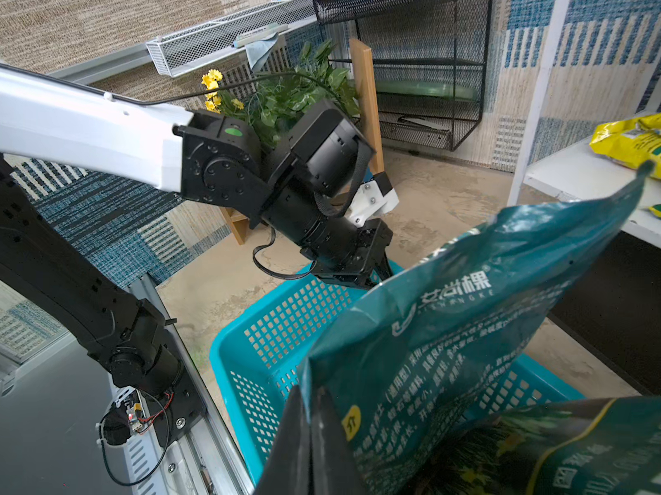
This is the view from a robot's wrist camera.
Q: Tell me if the point at <581, 364> is beyond 75 centimetres from the camera.
A: No
Q: Tell me if the point at <356, 239> is beyond 21 centimetres from the camera.
A: Yes
Q: Tell me if the point at <153, 322> is beyond 93 centimetres from the camera.
A: No
